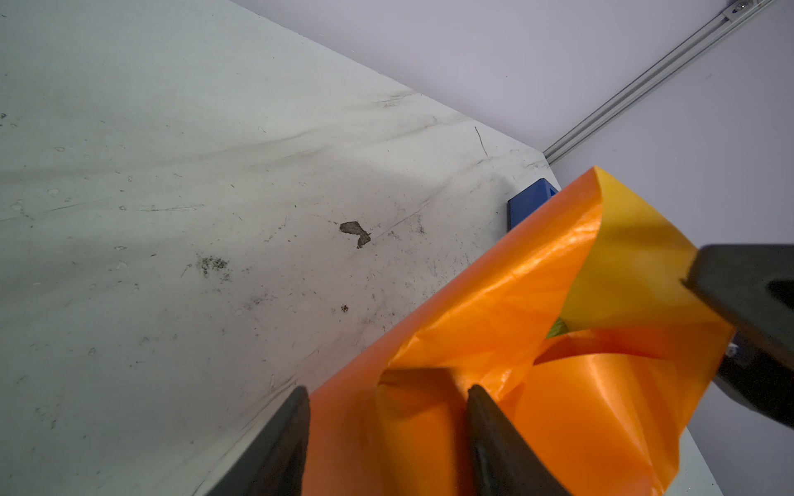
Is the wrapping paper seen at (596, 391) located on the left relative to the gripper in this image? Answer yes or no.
no
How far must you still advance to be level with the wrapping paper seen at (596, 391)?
1.5 cm
